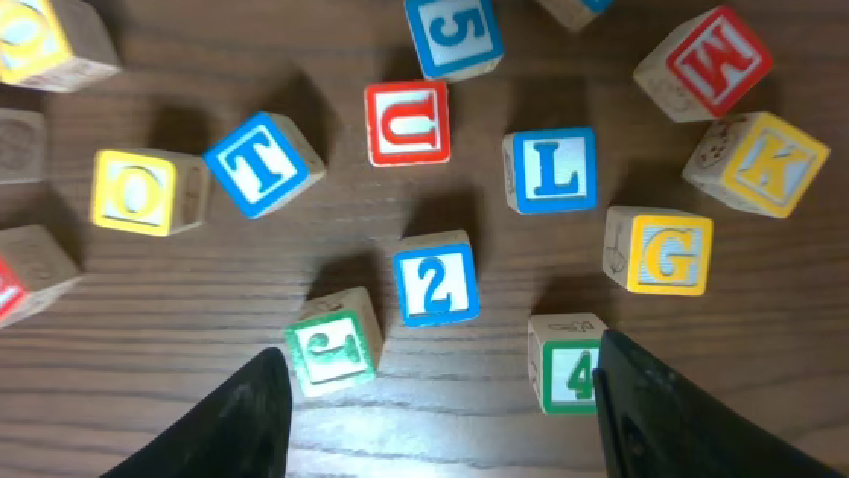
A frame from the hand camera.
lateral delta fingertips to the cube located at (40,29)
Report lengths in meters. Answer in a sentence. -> With respect to the gripper tips, the lateral displacement of the cube located at (40,29) is 0.145m left.
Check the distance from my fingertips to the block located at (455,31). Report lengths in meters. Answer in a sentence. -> The block located at (455,31) sits 0.129m from the gripper's fingertips.
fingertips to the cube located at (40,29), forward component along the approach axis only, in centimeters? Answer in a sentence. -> The cube located at (40,29) lies ahead of the gripper tips, along the gripper axis, by 11.9cm.
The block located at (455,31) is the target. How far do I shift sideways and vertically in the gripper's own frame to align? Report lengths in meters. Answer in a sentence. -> The in-plane displacement from the gripper axis to the block located at (455,31) amounts to 0.009m right and 0.053m up.
